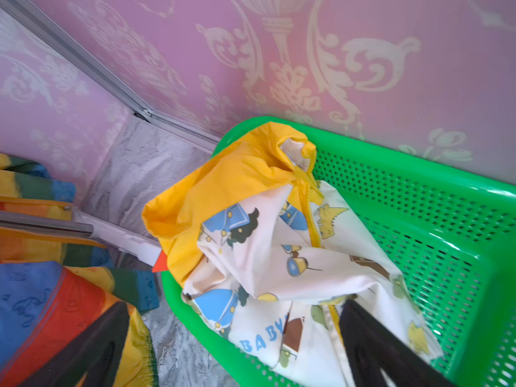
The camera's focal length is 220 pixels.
Query: Is the green perforated plastic basket at pixel (457, 234) within a radius of 20 cm around the gripper fingertips?
Result: no
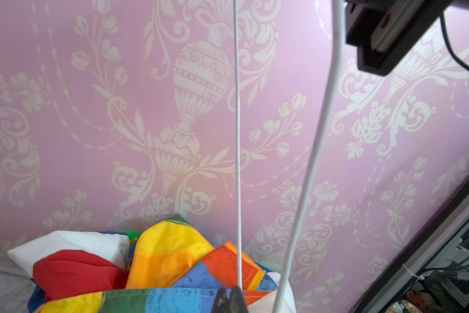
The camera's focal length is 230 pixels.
Query: Is the rainbow patchwork jacket at pixel (126, 312) within a radius of 50 cm around the gripper fingertips?
Result: yes
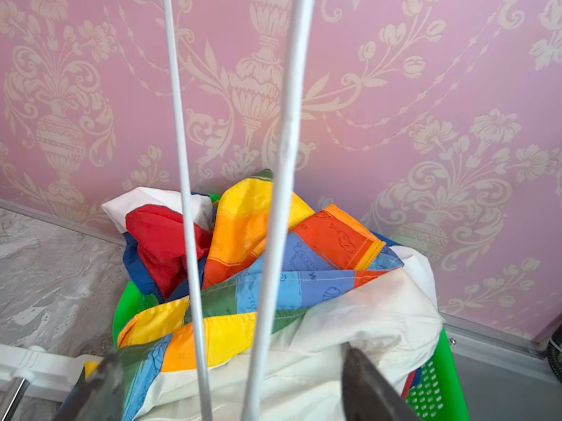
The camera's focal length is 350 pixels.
Query: Is the green basket at pixel (443, 381) within a radius of 98 cm around the gripper fingertips?
Result: yes
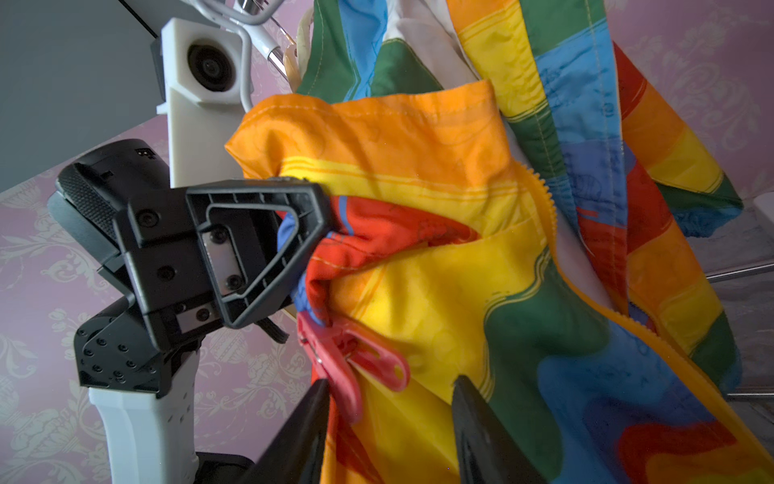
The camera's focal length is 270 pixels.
Query: Is the red clothespin at pixel (355, 355) within a radius of 3.9 cm around the gripper fingertips?
Result: yes
